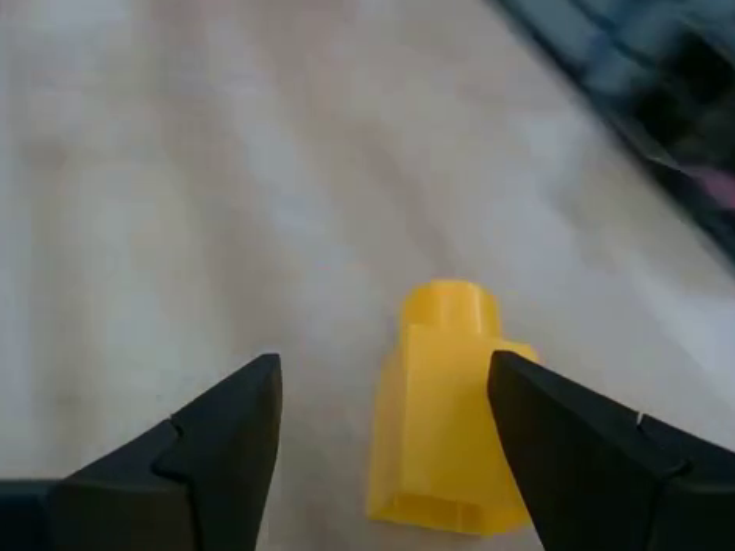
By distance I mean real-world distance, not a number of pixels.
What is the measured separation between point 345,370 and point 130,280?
64mm

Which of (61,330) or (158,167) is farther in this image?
(158,167)

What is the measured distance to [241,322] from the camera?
0.136 metres

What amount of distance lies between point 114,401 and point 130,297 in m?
0.029

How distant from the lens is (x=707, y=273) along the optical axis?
0.186 metres

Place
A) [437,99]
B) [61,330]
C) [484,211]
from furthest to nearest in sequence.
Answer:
[437,99]
[484,211]
[61,330]

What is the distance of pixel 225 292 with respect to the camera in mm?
139

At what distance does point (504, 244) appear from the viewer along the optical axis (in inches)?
6.77

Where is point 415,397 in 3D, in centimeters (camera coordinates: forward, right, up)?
(10.6, 1.0, -2.5)

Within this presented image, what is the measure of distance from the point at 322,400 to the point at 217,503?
63mm

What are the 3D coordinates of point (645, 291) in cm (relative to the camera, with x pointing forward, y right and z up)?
(17.5, 9.3, -0.5)

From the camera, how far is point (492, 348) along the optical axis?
0.388 ft

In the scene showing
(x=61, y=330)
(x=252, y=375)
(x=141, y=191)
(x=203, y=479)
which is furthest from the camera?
(x=141, y=191)

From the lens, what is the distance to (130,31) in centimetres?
18.9

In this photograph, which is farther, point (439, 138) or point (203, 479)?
point (439, 138)

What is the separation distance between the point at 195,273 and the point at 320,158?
62 millimetres

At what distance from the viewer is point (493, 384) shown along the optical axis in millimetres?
105

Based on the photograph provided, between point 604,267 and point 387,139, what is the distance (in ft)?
0.288

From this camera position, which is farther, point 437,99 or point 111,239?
point 437,99

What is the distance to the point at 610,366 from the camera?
6.11 inches

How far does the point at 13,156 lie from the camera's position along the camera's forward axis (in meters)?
0.147

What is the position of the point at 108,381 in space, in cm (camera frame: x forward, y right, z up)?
(11.9, -6.4, -2.6)

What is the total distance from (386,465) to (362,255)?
0.068 metres
